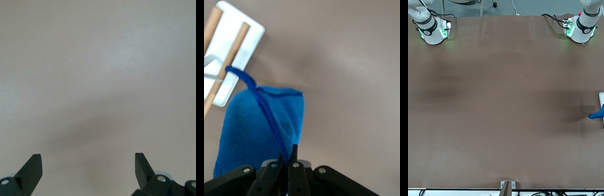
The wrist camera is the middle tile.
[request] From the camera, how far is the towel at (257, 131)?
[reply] 17.3 centimeters
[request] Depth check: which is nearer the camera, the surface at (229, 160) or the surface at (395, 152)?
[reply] the surface at (229, 160)
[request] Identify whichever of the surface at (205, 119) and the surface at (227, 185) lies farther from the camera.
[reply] the surface at (205, 119)
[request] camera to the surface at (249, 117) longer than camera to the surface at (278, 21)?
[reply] no
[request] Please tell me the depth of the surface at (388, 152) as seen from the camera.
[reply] 65.8 centimeters
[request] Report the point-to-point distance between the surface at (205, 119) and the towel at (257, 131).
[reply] 35.7 centimeters
